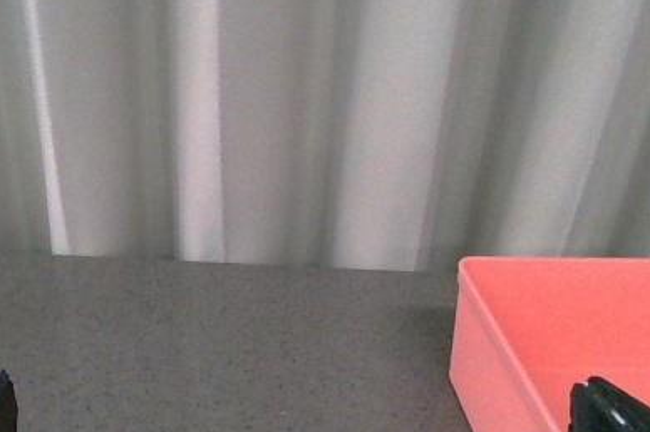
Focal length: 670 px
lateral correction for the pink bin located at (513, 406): right
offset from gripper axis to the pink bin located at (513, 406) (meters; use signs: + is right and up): 0.165, -0.217
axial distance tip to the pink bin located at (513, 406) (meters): 0.224
